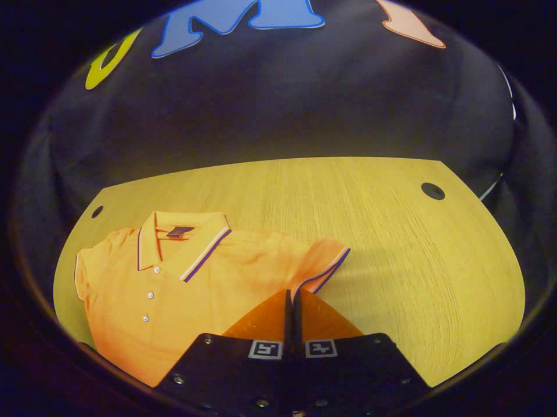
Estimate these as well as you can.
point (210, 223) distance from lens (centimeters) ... 28
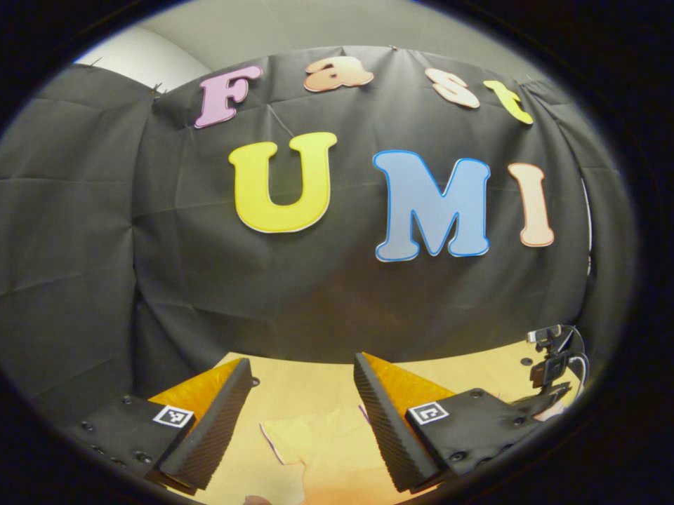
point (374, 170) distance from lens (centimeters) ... 57
